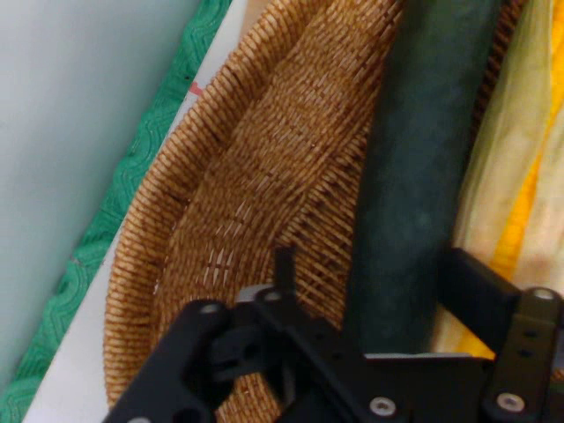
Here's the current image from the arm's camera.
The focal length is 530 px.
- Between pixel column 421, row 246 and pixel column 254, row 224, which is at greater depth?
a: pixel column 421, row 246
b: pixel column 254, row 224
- b
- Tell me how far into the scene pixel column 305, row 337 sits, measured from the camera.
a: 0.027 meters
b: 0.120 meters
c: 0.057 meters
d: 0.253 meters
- b
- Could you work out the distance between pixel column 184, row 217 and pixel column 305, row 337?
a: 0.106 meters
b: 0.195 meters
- a
